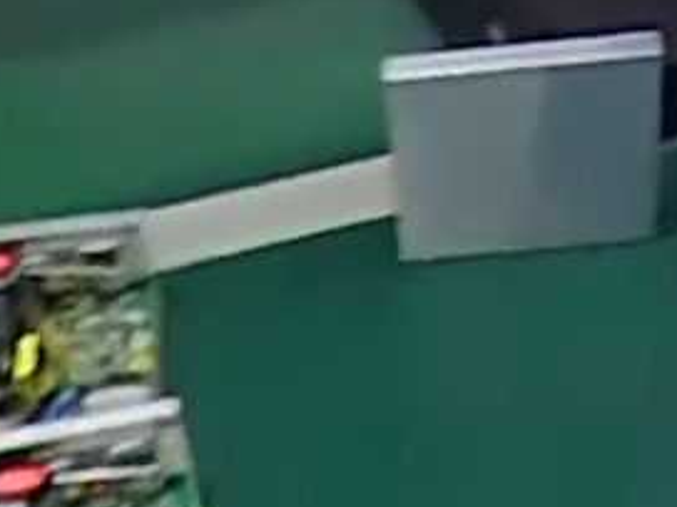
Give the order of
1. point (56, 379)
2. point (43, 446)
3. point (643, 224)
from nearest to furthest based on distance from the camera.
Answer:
point (43, 446) → point (56, 379) → point (643, 224)

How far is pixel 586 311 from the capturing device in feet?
2.53

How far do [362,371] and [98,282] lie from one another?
0.480ft

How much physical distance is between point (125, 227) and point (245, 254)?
0.238 feet

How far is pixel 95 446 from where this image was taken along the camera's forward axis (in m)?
0.60

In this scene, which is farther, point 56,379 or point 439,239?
point 439,239

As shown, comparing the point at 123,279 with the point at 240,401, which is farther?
the point at 240,401

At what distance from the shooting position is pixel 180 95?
104.8cm

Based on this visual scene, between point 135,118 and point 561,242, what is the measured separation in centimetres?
40.6

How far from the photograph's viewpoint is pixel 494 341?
0.78 metres

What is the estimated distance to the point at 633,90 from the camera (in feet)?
2.29

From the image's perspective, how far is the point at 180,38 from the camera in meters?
1.02

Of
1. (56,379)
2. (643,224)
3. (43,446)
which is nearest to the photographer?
(43,446)

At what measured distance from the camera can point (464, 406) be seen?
2.643ft

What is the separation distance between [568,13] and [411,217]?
258 mm

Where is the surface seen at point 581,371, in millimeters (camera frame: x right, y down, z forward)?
(116, 57, 794)

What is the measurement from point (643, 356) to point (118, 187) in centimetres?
46.6

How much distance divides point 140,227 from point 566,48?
198mm

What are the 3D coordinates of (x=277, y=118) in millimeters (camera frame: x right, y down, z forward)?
(-39, -86, 1066)

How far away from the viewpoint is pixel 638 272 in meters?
0.75

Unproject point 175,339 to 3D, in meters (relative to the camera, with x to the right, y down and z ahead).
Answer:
(-0.076, 0.040, 0.776)

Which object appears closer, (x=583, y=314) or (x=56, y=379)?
(x=56, y=379)

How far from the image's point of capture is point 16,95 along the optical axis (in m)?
1.04
